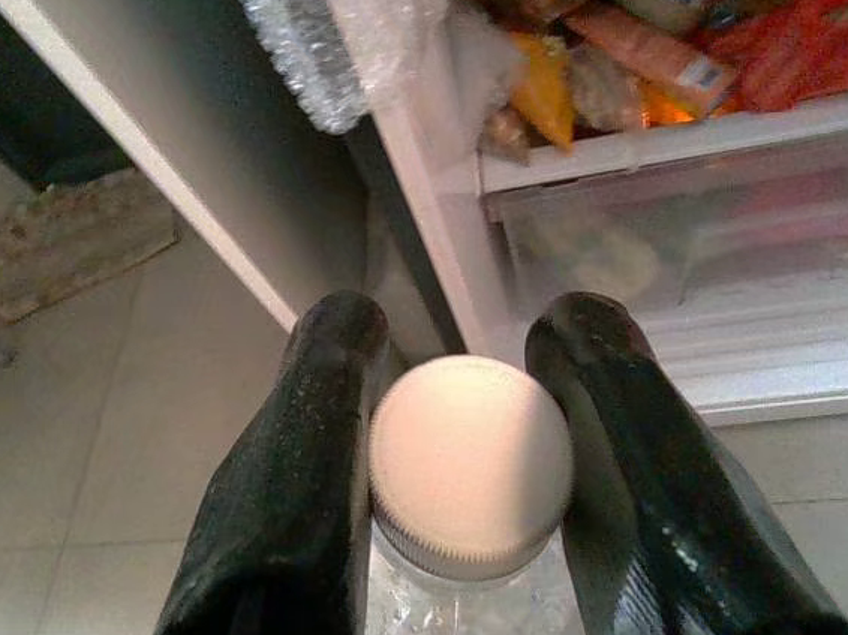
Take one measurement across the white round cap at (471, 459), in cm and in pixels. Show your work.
Real size ≈ 2.8 cm
Edge pixels: (471, 357), (471, 580)
Size in pixels = 580 - 357 = 223 px
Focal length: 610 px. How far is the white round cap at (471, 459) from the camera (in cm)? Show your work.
Depth = focal length · real size / size in pixels = 610 · 2.8 / 223 = 7.7 cm
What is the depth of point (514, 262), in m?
0.655
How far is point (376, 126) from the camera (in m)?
0.321
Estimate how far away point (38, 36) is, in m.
0.298
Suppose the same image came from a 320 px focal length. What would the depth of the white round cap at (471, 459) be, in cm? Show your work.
Depth = focal length · real size / size in pixels = 320 · 2.8 / 223 = 4.0 cm
